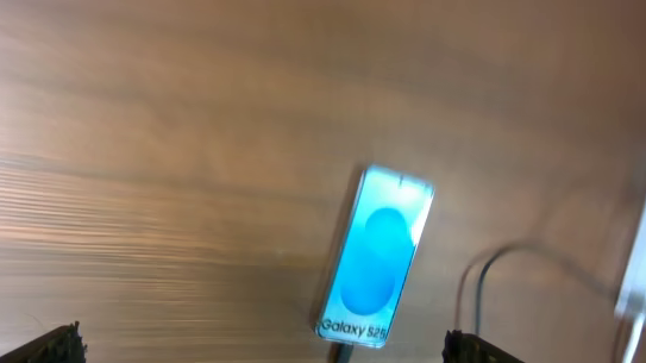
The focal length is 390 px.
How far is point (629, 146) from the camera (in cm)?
41.2
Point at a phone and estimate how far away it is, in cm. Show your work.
Location: (394, 195)
Opposite edges: (348, 343), (400, 174)
Span in the image = √((400 − 348)² + (343 − 174)²) = 177 px
Real span ≈ 15.0 cm
Depth = focal length × real span ÷ span in the image = 390 × 15.0 ÷ 177 = 33.1 cm
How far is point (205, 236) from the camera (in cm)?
28.6
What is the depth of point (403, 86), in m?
0.318
